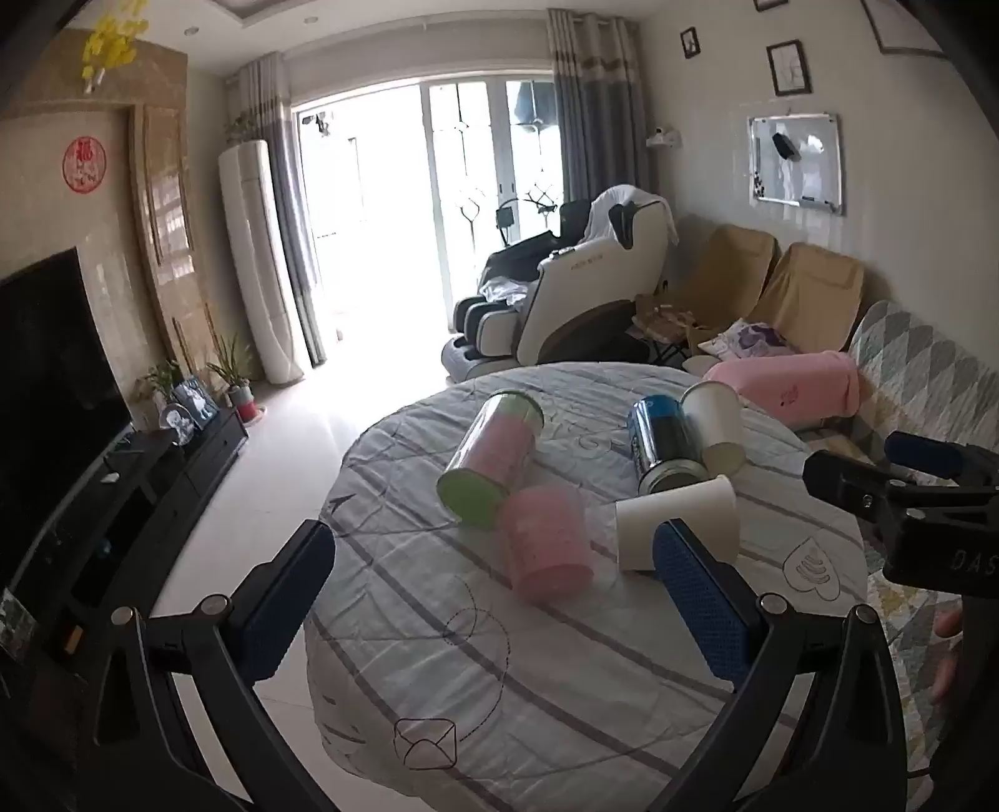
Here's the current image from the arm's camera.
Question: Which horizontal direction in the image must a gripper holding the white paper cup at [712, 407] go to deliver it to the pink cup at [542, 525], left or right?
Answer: left

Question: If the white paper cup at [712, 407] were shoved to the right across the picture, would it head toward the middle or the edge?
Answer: the edge

